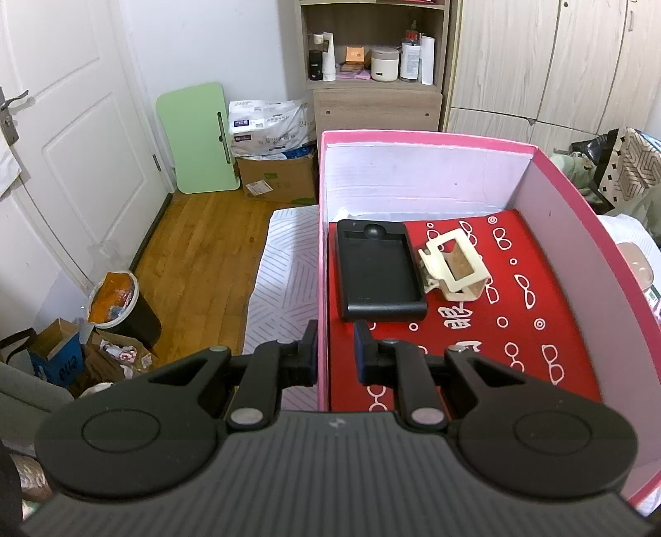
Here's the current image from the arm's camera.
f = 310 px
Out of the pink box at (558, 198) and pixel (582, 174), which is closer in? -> The pink box at (558, 198) is in front.
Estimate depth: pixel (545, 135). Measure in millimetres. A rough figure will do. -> Roughly 965 mm.
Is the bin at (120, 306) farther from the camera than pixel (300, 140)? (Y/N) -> N
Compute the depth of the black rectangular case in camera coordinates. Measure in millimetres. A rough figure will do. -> Depth: 232 mm.
